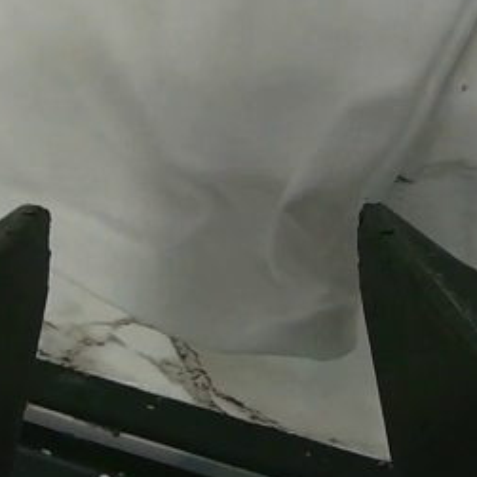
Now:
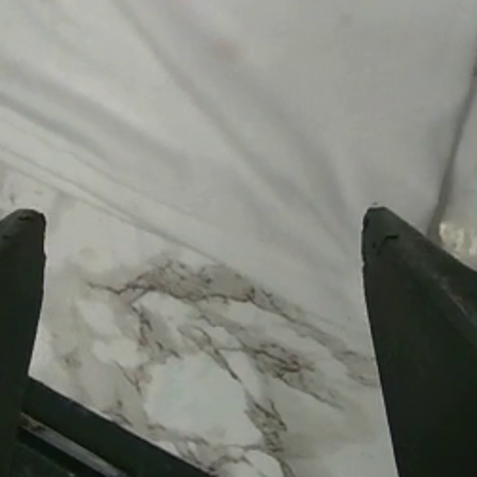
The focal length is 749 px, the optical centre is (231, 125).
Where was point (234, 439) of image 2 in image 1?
[95, 316]
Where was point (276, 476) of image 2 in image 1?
[165, 354]
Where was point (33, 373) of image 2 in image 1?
out of view
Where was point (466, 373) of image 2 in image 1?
on the gripper
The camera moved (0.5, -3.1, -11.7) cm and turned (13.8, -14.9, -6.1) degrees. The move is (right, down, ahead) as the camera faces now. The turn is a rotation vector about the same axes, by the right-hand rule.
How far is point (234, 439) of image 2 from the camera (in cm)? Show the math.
Same point in image 1: (95, 316)
Lens distortion: small
Corrected for the turn = (95, 316) rotated by (-13.8, 14.9, 6.1) degrees = (257, 513)
Disparity in y = 513 - 439 = 74 px
Pixels from centre = 513 - 125 = 388 px
Depth = (focal length × move down - pixels from centre × move ahead) / disparity = (749 × (-3.1) - 388 × (-11.7)) / 74 = (-2321.9 - (-4539.6)) / 74 = 2217.7 / 74 = 30.0 cm
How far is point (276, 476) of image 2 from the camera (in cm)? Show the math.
Same point in image 1: (165, 354)
Lens distortion: small
Corrected for the turn = (165, 354) rotated by (-13.8, 14.9, 6.1) degrees = (328, 576)
Disparity in y = 576 - 476 = 100 px
Pixels from centre = 576 - 125 = 451 px
Depth = (focal length × move down - pixels from centre × move ahead) / disparity = (749 × (-3.1) - 451 × (-11.7)) / 100 = (-2321.9 - (-5276.7)) / 100 = 2954.8 / 100 = 29.5 cm
